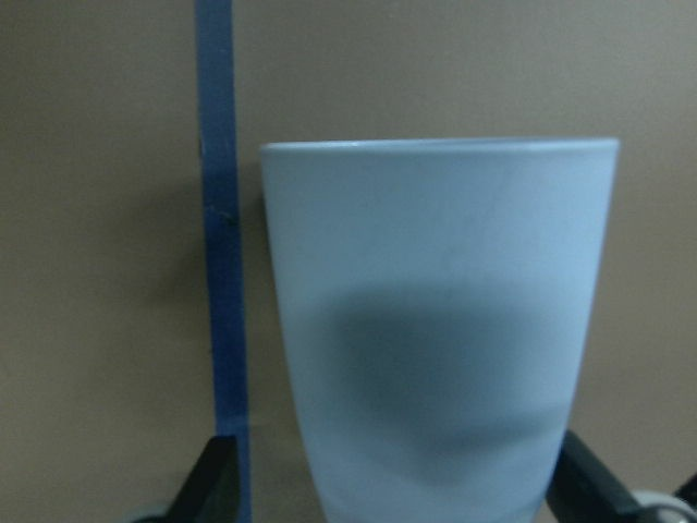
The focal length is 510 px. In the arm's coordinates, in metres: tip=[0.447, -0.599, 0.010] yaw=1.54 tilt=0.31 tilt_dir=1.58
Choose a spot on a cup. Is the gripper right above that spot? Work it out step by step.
Cup: pixel (437, 262)
Going straight down, the gripper lands at: (388, 445)
Offset right in the image ~ 0.000 m
Offset up in the image ~ 0.061 m
Image right, in the arm's axes = (cos(yaw), sin(yaw)) = (cos(1.54), sin(1.54)) = (0.031, 1.000)
Image up, in the arm's axes = (-sin(yaw), cos(yaw)) = (-1.000, 0.031)
Move = offset right * image right + offset up * image up = 0.000 * (0.031, 1.000) + 0.061 * (-1.000, 0.031) = (-0.061, 0.002) m
Target = tip + move = (0.447, -0.599) + (-0.061, 0.002) = (0.386, -0.597) m
Length of the move = sqrt((-0.061)**2 + 0.002**2) = 0.061 m
Lined up (within 0.02 m)? 0.061 >= 0.02, so no
